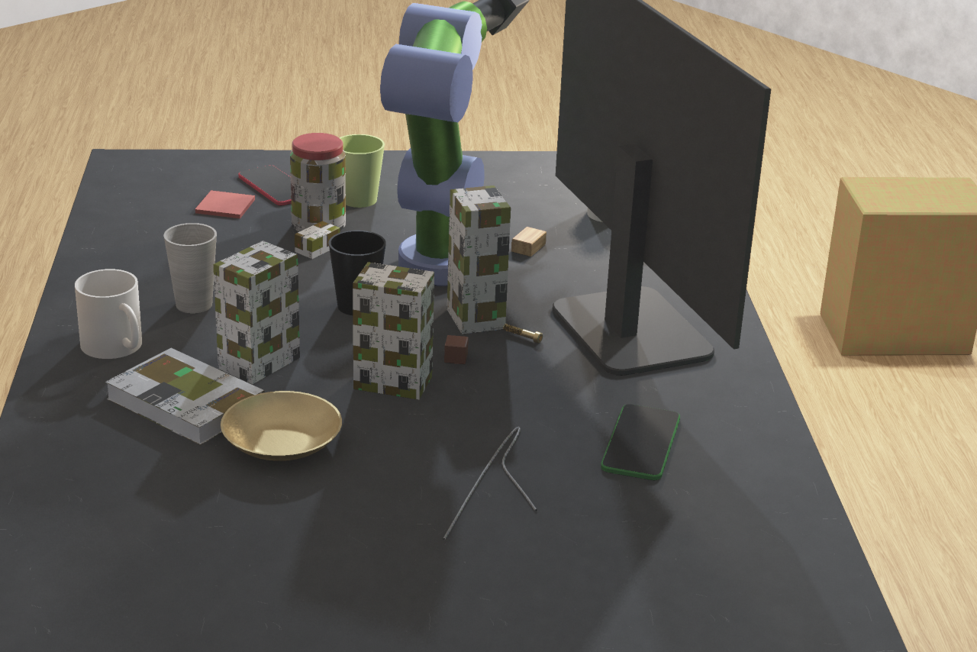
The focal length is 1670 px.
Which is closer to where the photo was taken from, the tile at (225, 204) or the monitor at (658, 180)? monitor
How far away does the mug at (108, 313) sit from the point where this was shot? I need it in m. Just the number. 2.25
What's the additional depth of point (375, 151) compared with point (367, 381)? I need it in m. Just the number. 0.47
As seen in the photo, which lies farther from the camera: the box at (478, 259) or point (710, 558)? box at (478, 259)
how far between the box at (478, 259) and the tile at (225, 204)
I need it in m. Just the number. 0.57
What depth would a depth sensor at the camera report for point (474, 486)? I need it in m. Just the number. 2.04
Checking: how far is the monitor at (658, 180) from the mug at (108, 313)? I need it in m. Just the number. 0.76
